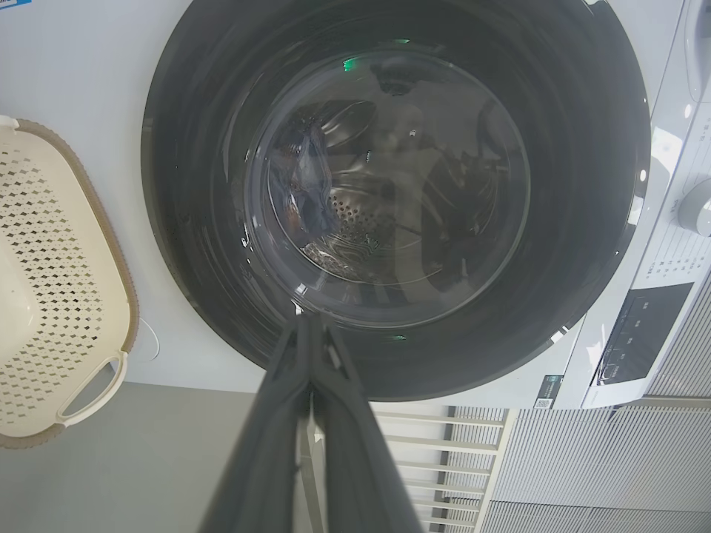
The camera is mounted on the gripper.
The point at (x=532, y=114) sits 32.2 centimeters from the camera.
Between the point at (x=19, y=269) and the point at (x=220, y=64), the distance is 37.4 centimeters.
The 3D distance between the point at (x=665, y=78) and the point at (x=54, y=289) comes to 67.3 centimeters.
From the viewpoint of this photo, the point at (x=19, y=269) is 40.9 centimeters away.
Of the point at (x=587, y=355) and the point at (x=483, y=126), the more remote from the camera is the point at (x=587, y=355).
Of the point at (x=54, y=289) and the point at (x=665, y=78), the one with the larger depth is the point at (x=54, y=289).
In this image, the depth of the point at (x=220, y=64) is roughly 29.4 centimeters.
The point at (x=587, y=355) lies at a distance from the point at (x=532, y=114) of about 28.5 centimeters.
